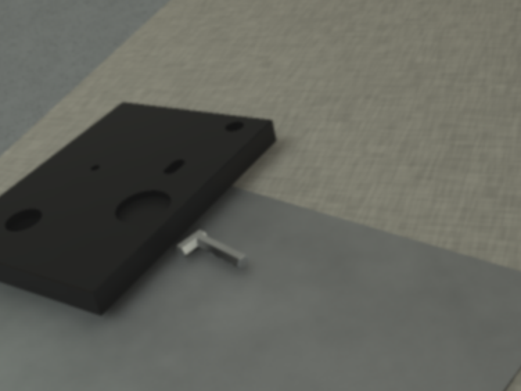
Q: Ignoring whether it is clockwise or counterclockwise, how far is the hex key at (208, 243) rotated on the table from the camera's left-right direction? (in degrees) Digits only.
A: 45
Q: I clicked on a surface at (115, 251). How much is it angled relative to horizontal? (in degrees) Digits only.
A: 0
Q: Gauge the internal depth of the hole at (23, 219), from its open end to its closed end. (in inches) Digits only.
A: 0.3
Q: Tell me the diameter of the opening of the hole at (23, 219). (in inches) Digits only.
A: 0.9
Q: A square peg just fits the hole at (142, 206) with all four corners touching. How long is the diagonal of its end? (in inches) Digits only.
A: 1.3
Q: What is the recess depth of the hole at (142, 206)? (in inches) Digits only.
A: 0.2
